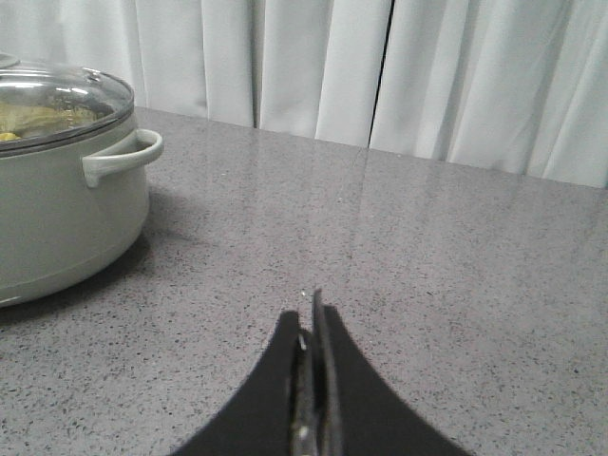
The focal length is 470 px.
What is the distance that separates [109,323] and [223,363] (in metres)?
0.10

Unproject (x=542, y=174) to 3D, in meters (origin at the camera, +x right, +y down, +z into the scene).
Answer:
(0.369, -0.065, 0.721)

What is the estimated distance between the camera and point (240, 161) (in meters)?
0.67

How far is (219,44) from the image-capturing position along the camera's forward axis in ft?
2.45

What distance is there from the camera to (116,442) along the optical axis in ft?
0.93

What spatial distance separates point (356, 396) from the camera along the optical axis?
0.08 metres

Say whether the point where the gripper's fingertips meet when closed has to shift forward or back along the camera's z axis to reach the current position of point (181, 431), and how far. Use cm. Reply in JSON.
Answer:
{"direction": "forward", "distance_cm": 17.6}

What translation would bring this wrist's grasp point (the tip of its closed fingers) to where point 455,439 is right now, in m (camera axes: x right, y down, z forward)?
(0.097, 0.112, 0.189)

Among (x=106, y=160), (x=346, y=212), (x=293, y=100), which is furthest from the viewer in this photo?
(x=293, y=100)

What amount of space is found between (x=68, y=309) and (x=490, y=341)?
0.34 metres

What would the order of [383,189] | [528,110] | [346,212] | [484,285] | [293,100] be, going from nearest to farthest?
[484,285] < [346,212] < [383,189] < [528,110] < [293,100]

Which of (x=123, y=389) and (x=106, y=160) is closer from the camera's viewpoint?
(x=123, y=389)

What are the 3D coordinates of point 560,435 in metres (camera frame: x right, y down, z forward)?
(0.173, 0.146, 0.314)

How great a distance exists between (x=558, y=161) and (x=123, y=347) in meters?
0.65

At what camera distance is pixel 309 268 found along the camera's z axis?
17.95 inches

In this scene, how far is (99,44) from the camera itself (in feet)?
2.69

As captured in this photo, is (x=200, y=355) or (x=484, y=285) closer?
(x=200, y=355)

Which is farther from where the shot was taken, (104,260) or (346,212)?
(346,212)

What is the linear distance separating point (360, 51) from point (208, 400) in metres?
0.56

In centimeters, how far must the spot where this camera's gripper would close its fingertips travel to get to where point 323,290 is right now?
31.4

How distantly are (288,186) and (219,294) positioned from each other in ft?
0.78

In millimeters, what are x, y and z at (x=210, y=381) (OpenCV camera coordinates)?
(-63, 115, 328)

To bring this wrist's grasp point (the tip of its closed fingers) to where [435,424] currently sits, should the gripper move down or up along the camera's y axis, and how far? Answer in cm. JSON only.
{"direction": "down", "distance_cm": 10.6}

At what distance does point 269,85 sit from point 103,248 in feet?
1.52

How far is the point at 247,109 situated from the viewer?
0.80 metres

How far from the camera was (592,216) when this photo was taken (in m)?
0.61

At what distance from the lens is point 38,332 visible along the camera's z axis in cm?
35.5
